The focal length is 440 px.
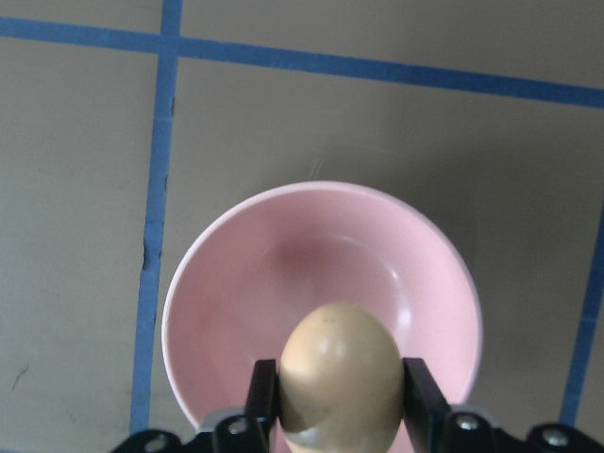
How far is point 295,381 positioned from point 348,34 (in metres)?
0.17

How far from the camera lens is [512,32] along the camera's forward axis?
0.718 ft

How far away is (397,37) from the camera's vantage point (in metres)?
0.22

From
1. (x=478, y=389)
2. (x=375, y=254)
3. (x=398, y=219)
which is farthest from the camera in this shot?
(x=478, y=389)

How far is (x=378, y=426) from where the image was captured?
0.453ft

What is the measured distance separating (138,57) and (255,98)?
0.206ft

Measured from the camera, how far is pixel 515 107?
22.4cm

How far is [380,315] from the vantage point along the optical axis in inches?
9.04

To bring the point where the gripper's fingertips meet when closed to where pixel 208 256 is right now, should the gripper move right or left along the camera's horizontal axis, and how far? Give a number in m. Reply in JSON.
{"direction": "left", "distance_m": 0.054}

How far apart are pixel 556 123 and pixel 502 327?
111 mm

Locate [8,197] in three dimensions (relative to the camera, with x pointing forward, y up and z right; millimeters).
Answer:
(231, 15, -159)

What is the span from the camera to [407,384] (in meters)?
0.15

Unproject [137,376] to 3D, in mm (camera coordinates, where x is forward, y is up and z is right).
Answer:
(243, -84, -94)

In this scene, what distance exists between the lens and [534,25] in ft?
0.72

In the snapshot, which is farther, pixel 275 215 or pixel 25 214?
pixel 25 214

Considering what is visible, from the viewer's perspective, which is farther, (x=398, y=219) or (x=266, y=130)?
(x=266, y=130)

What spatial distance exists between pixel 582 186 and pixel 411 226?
0.369 ft

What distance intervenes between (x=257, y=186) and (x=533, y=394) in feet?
0.63

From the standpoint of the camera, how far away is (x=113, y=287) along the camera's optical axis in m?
0.24

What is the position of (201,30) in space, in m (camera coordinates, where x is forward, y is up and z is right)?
(0.220, 0.098, -0.053)

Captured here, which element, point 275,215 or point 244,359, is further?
point 244,359

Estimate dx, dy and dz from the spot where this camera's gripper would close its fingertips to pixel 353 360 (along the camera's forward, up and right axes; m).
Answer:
(-0.021, 0.015, 0.003)

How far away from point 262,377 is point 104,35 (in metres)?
0.19

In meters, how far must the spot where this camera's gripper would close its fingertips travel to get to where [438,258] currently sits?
0.07

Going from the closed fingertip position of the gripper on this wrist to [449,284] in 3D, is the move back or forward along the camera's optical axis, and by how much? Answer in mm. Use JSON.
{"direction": "forward", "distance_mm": 30}

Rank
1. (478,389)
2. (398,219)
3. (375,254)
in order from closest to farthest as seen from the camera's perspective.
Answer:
(398,219) → (375,254) → (478,389)

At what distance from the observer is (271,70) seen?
0.728 feet
